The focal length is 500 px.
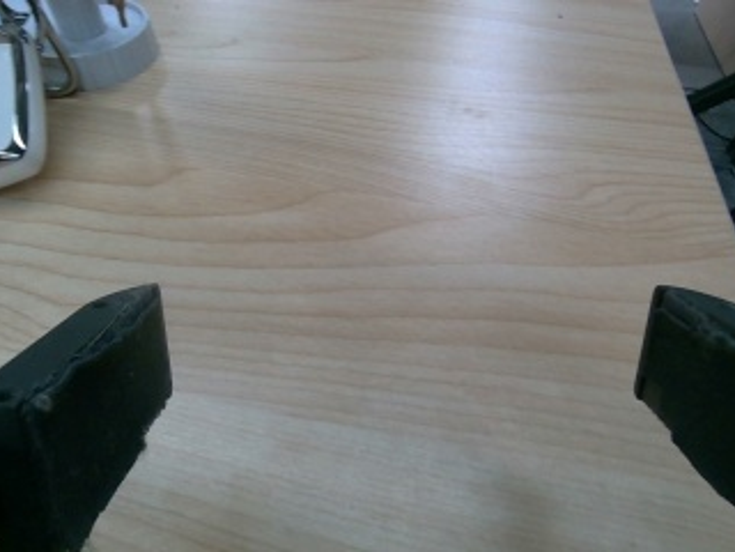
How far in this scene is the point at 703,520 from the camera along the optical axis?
0.117m

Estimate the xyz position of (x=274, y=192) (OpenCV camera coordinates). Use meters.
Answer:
(-0.034, -0.030, 0.180)

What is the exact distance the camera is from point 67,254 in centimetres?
15.9

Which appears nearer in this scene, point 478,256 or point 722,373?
point 722,373

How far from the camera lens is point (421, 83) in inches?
8.99

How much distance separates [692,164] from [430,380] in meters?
0.148

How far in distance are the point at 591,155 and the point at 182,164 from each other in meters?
0.160

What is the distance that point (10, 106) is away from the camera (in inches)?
6.60

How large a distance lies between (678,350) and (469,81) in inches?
7.17

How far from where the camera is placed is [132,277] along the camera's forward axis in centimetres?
15.4

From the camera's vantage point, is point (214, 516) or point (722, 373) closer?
point (722, 373)

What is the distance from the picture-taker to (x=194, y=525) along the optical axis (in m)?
0.111

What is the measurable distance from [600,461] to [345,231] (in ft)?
0.329

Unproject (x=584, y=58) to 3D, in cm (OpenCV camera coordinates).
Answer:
(10.8, -10.8, 24.9)

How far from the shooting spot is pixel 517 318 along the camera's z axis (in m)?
0.150

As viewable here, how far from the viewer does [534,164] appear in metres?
0.195
